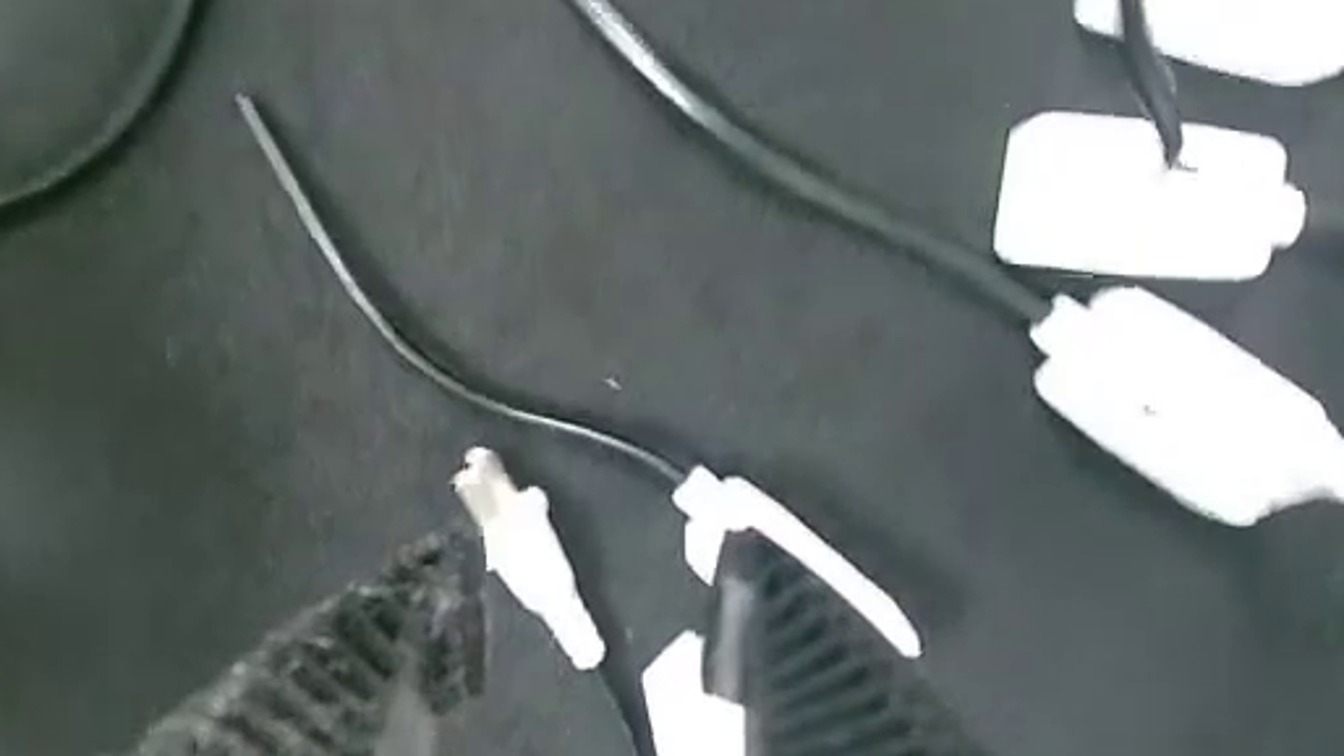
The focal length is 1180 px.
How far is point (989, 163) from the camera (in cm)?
25.0
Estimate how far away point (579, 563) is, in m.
0.266
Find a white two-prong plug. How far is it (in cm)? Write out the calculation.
Location: (532, 566)
Opposite edges: (483, 449), (566, 656)
Span in the image = √((566 − 483)² + (656 − 449)²) = 223 px
Actual span ≈ 5.2 cm
Depth = focal length × actual span ÷ span in the image = 1180 × 5.2 ÷ 223 = 27.5 cm
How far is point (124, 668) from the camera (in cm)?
27.3
